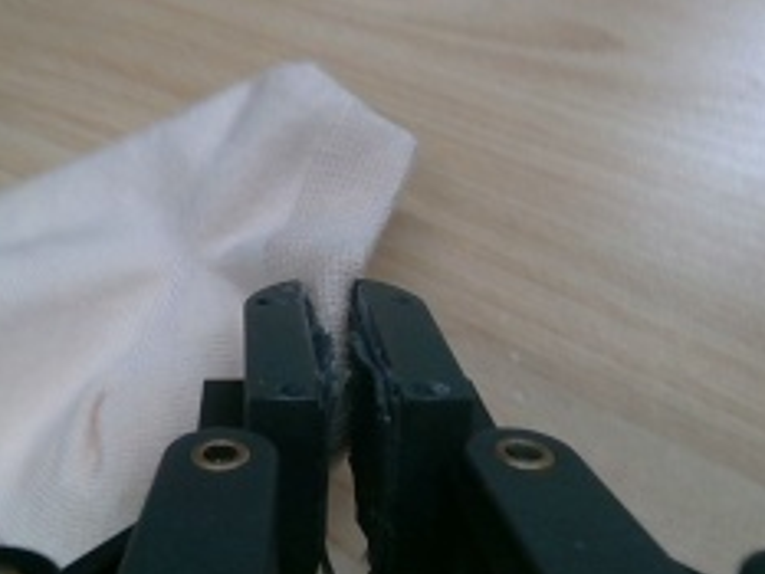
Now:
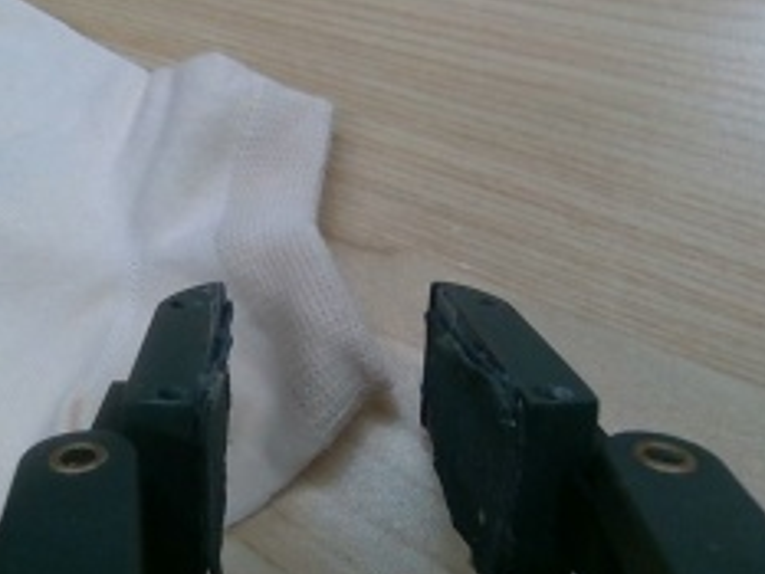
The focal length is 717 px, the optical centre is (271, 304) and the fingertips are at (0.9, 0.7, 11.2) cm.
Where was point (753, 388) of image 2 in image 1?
out of view
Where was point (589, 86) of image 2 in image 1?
[626, 192]
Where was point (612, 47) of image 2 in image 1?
[645, 157]
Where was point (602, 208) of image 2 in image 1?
[643, 311]
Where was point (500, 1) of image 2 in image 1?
[541, 100]
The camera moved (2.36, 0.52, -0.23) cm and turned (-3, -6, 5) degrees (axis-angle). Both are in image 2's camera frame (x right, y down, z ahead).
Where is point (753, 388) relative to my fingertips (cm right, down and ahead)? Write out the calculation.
Same point in image 1: out of view, so can't triangulate
Depth by eye ≈ 10.8 cm
Right of the camera = (x - centre x) × depth / focal length = (753 - 271) × 10.8 / 717 = 7.3 cm
Down from the camera = (y - centre y) × depth / focal length = (388 - 304) × 10.8 / 717 = 1.3 cm
From the fingertips = (right, down, depth) - fingertips = (7.3, 1.3, 10.8) - (0.9, 0.7, 11.2) = (6.4, 0.6, -0.4) cm
Would closing now pinch that exact spot? no
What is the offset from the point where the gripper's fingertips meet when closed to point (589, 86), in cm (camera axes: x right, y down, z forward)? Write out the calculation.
Same point in image 1: (626, 192)
Lens distortion: small
Without the rotation = (626, 192) rotated by (3, 6, -5) degrees = (716, 109)
Disparity in x = 716 - 589 = 127 px
Pixels from centre = 716 - 271 = 445 px
Depth = (focal length × move right - pixels from centre × move ahead) / disparity = (717 × 2.36 - 445 × (-0.23)) / 127 = (1692.12 - (-102.35)) / 127 = 1794.47 / 127 = 14.1 cm
Right of the camera = (x - centre x) × depth / focal length = (589 - 271) × 14.1 / 717 = 6.3 cm
Down from the camera = (y - centre y) × depth / focal length = (86 - 304) × 14.1 / 717 = -4.3 cm
From the fingertips = (right, down, depth) - fingertips = (6.3, -4.3, 14.1) - (0.9, 0.7, 11.2) = (5.4, -5.0, 2.9) cm
Would closing now pinch that exact spot? no
